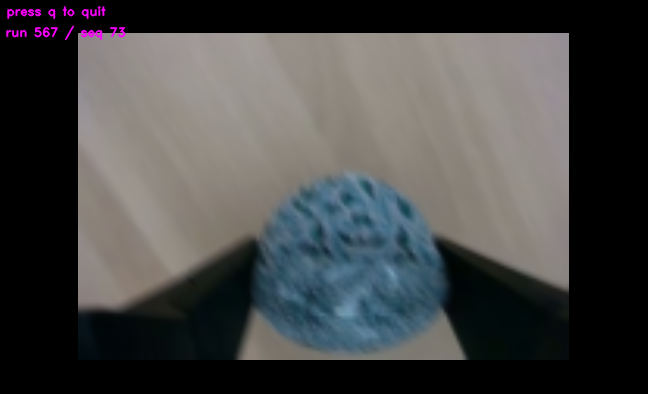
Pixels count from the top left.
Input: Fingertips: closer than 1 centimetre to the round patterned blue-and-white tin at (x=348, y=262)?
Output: Nope.
